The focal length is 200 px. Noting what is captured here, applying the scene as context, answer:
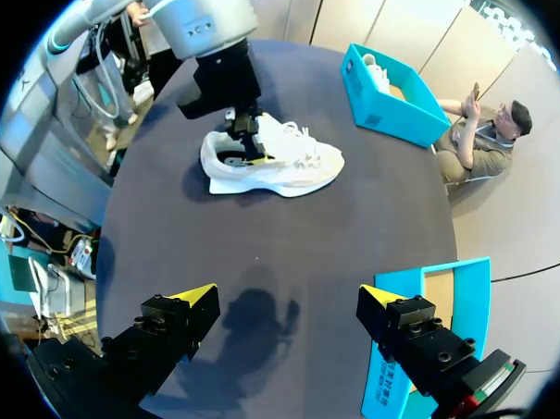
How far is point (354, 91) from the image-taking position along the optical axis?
1.642ft

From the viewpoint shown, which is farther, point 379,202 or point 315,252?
point 379,202

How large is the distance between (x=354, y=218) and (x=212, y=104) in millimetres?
344

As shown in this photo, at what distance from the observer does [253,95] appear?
20.4 cm

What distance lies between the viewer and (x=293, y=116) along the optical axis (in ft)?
1.585

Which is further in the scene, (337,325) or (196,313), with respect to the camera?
(337,325)

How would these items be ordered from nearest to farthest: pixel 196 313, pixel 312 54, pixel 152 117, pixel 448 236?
1. pixel 196 313
2. pixel 448 236
3. pixel 152 117
4. pixel 312 54

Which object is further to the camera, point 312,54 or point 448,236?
point 312,54

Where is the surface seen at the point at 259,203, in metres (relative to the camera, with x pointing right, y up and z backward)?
(-0.041, 0.011, -0.389)

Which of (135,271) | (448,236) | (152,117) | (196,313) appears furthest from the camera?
(152,117)

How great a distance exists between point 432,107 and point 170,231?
86.0 cm

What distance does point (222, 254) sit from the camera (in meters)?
0.348

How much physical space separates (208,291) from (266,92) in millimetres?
572

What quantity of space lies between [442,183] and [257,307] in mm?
660

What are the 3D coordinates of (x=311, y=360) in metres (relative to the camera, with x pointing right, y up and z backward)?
(0.057, -0.290, -0.290)

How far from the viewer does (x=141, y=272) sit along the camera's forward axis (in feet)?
1.028

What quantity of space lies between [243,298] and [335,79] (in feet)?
2.446

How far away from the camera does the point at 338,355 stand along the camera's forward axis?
29.6 centimetres

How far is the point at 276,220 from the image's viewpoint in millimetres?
380

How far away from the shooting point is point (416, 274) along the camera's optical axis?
239 mm

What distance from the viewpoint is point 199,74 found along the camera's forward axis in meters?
0.162

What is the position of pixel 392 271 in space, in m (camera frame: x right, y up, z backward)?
(0.247, -0.136, -0.365)

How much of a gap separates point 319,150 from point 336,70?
1.736 ft
